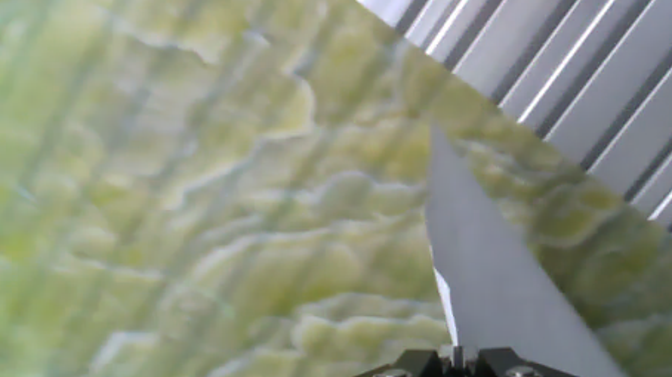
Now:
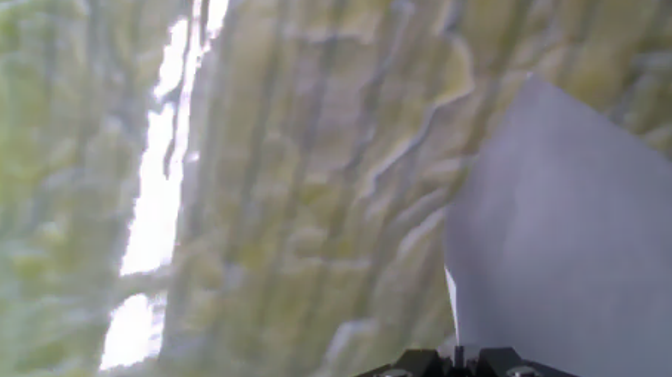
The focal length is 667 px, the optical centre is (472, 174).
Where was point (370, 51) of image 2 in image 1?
[210, 70]
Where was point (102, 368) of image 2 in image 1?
out of view
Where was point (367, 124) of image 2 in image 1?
[190, 140]
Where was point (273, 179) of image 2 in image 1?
[62, 172]
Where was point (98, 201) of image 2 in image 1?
out of view
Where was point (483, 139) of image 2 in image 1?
[308, 179]
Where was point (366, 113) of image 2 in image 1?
[191, 128]
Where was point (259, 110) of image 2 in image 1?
[64, 98]
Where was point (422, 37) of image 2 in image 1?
[269, 73]
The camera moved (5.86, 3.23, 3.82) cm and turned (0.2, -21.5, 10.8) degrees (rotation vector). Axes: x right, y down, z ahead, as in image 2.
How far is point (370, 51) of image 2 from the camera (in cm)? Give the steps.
In image 1: (210, 70)
Lens distortion: small
With the camera's turn undone = (210, 70) rotated by (-0.2, 21.5, -10.8) degrees = (458, 104)
Shift in x = 458 - 370 = 88 px
Pixels from centre = 458 - 472 = -14 px
Depth = (focal length * move right - pixels from centre * move ahead) / shift = (667 * 5.86 - (-14) * 3.82) / 88 = (3908.62 - (-53.48)) / 88 = 3962.1 / 88 = 45.0 cm
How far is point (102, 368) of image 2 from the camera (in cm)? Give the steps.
In image 1: out of view, so can't triangulate
Estimated depth: about 63.4 cm
